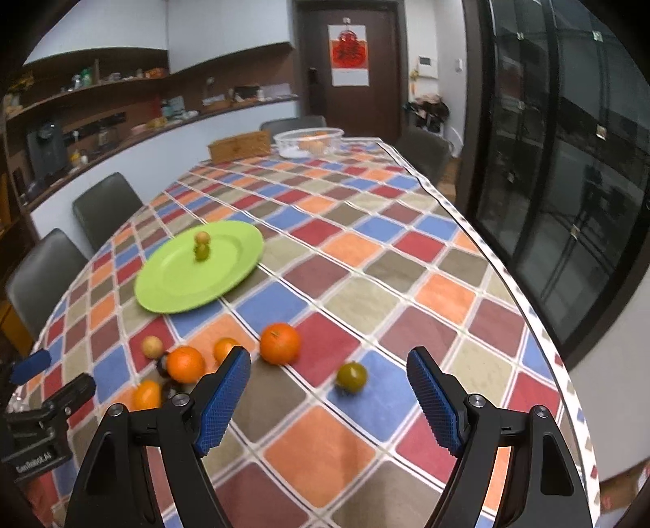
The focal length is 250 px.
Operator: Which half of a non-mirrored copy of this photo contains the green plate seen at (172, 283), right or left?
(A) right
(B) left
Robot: (B)
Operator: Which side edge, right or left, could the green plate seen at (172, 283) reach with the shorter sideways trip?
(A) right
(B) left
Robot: (B)
